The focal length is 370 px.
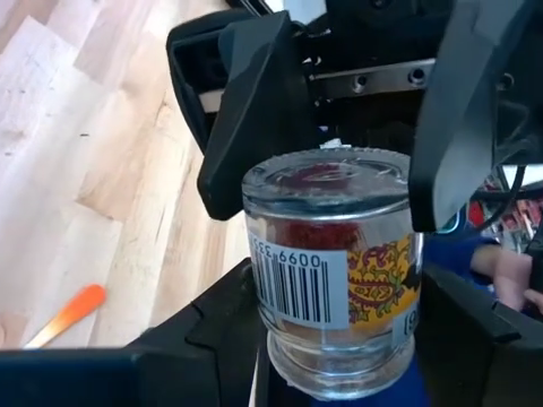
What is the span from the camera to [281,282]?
0.076 meters

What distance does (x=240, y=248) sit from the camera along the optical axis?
1.442 ft

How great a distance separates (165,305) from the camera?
0.338 meters

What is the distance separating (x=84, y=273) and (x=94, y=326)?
41 mm

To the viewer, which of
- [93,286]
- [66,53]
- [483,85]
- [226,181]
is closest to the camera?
[483,85]

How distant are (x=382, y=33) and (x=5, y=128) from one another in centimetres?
28.1

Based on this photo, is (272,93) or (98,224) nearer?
(272,93)

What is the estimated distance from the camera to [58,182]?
0.299m

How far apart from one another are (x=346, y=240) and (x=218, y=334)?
28mm

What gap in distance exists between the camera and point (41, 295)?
0.265 metres

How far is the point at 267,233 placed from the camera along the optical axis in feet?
0.246

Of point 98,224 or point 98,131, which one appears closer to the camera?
point 98,224

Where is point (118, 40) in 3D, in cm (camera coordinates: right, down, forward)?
(-15.9, -17.0, 39.2)

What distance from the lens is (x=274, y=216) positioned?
0.237 ft

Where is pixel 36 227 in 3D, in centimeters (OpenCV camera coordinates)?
(-17.0, 1.8, 27.6)

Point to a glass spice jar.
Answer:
[333,260]

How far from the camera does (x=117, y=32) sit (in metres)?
0.394

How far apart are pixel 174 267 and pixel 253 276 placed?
28.6 cm
